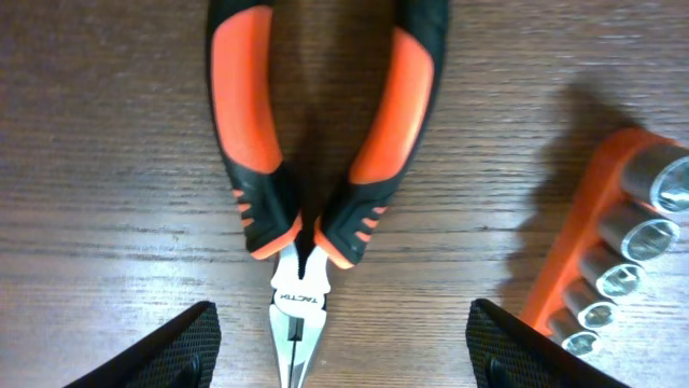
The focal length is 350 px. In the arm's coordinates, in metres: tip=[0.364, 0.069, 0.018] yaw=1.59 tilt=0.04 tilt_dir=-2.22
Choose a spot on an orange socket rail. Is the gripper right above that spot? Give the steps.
Orange socket rail: pixel (599, 194)
Going straight down, the gripper lands at: (345, 258)
Offset right in the image ~ 0.072 m
Offset up in the image ~ 0.030 m
Image right, in the arm's axes = (cos(yaw), sin(yaw)) = (cos(1.59), sin(1.59)) = (-0.019, 1.000)
Image up, in the arm's axes = (-sin(yaw), cos(yaw)) = (-1.000, -0.019)
Move = offset right * image right + offset up * image up = 0.072 * (-0.019, 1.000) + 0.030 * (-1.000, -0.019) = (-0.031, 0.071) m
Target = tip + move = (0.364, 0.069) + (-0.031, 0.071) = (0.333, 0.140) m
Distance to move = sqrt((-0.031)**2 + 0.071**2) = 0.077 m
Lined up (within 0.02 m)? 0.077 >= 0.02, so no
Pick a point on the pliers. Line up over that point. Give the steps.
Pliers: pixel (273, 236)
Going straight down, the gripper lands at: (345, 258)
Offset right in the image ~ -0.019 m
Offset up in the image ~ 0.018 m
Image right, in the arm's axes = (cos(yaw), sin(yaw)) = (cos(1.59), sin(1.59)) = (-0.019, 1.000)
Image up, in the arm's axes = (-sin(yaw), cos(yaw)) = (-1.000, -0.019)
Move = offset right * image right + offset up * image up = -0.019 * (-0.019, 1.000) + 0.018 * (-1.000, -0.019) = (-0.018, -0.019) m
Target = tip + move = (0.364, 0.069) + (-0.018, -0.019) = (0.346, 0.050) m
Distance to move = sqrt((-0.018)**2 + (-0.019)**2) = 0.026 m
Lined up before moving (within 0.02 m)? 0.026 >= 0.02, so no
